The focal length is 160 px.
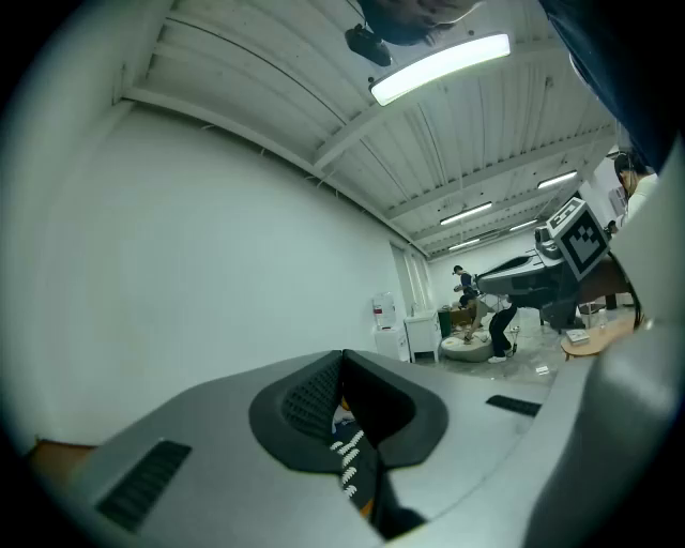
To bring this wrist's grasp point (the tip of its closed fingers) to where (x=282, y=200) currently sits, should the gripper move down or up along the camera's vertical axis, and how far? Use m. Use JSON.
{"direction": "up", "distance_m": 0.776}

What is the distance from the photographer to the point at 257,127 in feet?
4.254

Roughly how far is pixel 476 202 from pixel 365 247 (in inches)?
103.86

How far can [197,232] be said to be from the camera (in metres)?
0.869

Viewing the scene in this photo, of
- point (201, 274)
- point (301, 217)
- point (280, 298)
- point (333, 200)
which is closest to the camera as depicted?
point (201, 274)

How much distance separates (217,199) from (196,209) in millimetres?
197

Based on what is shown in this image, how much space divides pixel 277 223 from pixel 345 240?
976 millimetres

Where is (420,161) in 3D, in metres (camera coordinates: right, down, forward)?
(1.142, -1.587, 1.951)

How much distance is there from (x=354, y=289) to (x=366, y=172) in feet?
5.577

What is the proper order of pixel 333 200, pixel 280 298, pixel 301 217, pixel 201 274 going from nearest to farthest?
pixel 201 274, pixel 280 298, pixel 301 217, pixel 333 200

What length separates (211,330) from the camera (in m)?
0.792

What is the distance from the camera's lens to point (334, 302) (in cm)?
167.0

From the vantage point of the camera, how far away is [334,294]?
5.592 feet

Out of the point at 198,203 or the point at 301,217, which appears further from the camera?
the point at 301,217

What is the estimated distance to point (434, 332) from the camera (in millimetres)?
2653

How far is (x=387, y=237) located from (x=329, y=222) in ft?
5.968

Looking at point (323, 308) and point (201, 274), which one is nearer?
point (201, 274)

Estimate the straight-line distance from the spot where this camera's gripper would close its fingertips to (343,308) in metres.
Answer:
1.660

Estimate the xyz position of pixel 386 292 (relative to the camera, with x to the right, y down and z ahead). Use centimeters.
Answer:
(75.3, 36.6, 259.7)

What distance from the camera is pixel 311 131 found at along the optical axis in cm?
157.8

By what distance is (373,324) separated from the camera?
206.4 cm

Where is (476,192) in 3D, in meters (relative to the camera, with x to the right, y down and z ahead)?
(2.565, -1.487, 2.361)

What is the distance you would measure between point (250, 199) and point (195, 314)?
1.031 m

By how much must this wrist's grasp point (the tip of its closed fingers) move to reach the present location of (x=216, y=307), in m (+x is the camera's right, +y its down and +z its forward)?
(-0.787, 0.180, 0.750)

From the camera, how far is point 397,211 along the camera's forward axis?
3.000 metres

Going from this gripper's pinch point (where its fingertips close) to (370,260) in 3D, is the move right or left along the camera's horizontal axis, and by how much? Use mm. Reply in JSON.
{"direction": "right", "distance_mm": 458}
